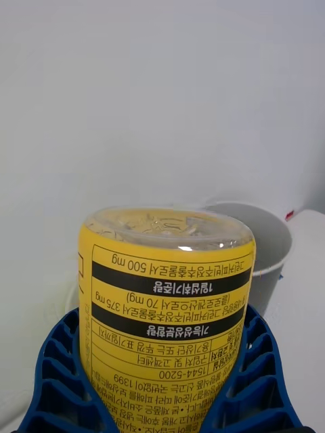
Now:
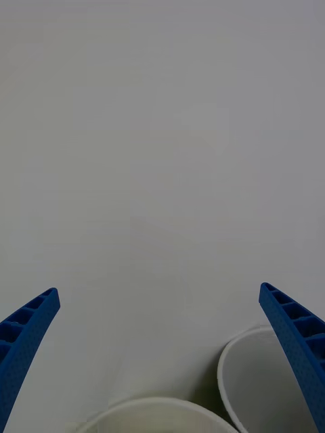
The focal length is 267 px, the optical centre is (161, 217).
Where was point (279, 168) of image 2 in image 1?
[213, 84]
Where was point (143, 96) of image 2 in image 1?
[88, 47]
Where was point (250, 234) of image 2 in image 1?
[194, 142]
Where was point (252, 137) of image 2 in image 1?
[184, 62]
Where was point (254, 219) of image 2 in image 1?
[196, 129]
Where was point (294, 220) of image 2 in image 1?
[232, 126]
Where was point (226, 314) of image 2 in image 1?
[183, 203]
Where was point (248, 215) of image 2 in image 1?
[190, 127]
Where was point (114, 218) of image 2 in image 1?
[85, 144]
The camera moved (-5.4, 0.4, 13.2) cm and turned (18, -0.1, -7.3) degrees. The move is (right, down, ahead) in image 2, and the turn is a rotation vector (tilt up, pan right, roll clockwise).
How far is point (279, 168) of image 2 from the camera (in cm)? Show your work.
In image 1: (213, 84)
Lens distortion: small
Without the rotation = (213, 84) rotated by (-18, 0.1, 7.3) degrees = (219, 184)
Parallax in x = 219 - 279 = -60 px
Pixels from centre = 219 - 161 = 58 px
Depth = (focal length × move right - pixels from centre × move ahead) / parallax = (267 × (-5.4) - 58 × 13.2) / (-60) = (-1441.8 - 765.6) / (-60) = -2207.4 / (-60) = 36.8 cm
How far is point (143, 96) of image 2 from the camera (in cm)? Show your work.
In image 1: (88, 47)
Lens distortion: small
Without the rotation = (88, 47) rotated by (-18, 0.1, 7.3) degrees = (112, 141)
Parallax in y = 141 - 96 = 45 px
Pixels from centre = 141 - 217 = -76 px
Depth = (focal length × move down - pixels from centre × move ahead) / parallax = (267 × 0.4 - (-76) × 13.2) / 45 = (106.8 - (-1003.2)) / 45 = 1110 / 45 = 24.7 cm
